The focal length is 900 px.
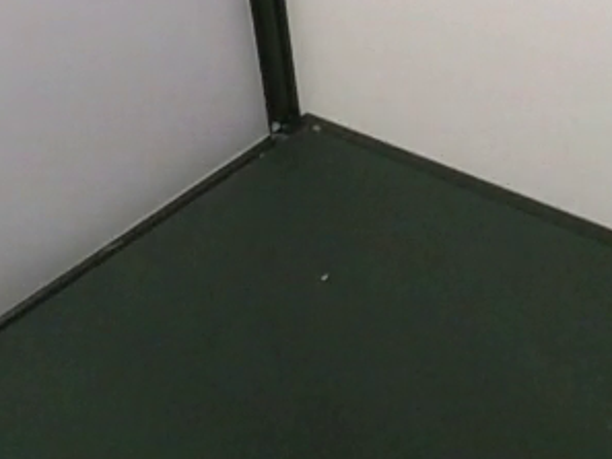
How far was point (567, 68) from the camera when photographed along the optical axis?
0.767 meters

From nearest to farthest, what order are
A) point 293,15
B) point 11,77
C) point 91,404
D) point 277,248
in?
point 91,404 → point 11,77 → point 277,248 → point 293,15

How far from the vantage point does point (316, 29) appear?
0.958 meters

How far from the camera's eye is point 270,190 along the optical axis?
919 millimetres

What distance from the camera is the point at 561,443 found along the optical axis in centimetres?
64.3

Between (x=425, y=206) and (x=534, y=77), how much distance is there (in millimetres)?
159

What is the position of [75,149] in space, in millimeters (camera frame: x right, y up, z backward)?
(-230, 80, -871)

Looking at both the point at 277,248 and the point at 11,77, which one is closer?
the point at 11,77

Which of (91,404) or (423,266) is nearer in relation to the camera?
(91,404)

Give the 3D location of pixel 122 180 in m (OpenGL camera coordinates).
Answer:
(-0.195, 0.053, -0.933)

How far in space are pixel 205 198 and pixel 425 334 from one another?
29.6 cm

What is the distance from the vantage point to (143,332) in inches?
30.44

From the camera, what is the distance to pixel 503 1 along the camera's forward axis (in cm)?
77.4

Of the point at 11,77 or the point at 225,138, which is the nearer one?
the point at 11,77

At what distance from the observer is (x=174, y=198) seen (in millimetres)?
992

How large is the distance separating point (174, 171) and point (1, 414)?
1.174ft

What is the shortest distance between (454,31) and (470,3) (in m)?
0.038

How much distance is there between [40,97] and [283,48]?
0.300m

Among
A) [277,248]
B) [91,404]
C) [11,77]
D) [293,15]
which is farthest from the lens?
[293,15]

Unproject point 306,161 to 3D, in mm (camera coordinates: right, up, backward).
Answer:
(-1, 73, -953)

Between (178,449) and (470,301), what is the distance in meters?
0.270

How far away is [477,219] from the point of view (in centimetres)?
84.6

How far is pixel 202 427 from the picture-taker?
68.5cm
